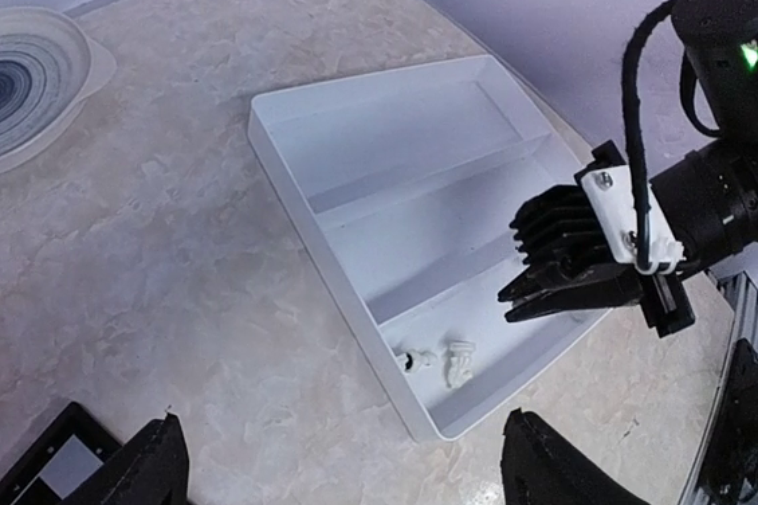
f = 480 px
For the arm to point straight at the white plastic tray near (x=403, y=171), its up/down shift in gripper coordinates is 54 mm down.
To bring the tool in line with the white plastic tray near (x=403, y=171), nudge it right.
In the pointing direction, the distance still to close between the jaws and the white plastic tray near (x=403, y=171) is 295 mm.
